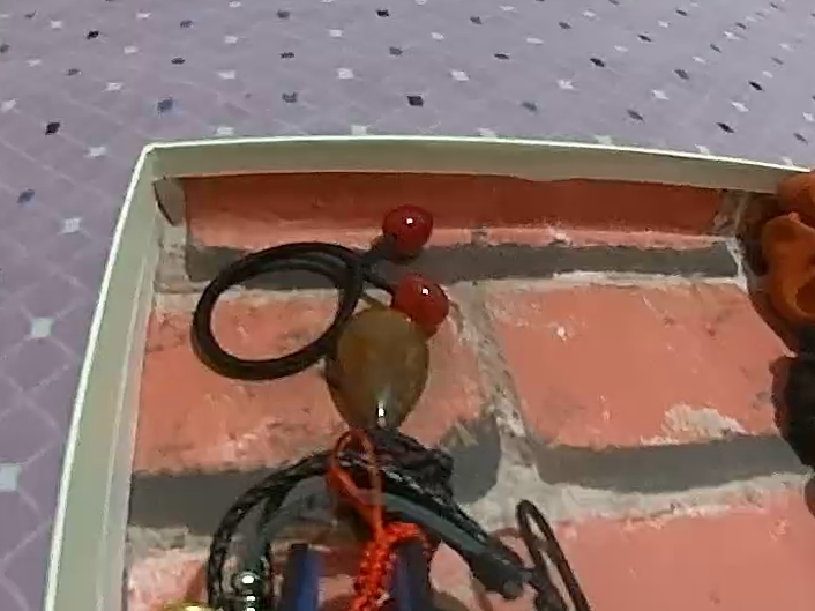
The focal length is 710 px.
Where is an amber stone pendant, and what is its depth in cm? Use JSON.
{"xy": [378, 365], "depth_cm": 17.9}
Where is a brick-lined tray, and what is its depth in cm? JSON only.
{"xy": [608, 355], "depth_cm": 19.9}
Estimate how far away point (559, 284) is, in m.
0.217
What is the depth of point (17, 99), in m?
0.295
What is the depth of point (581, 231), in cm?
23.4
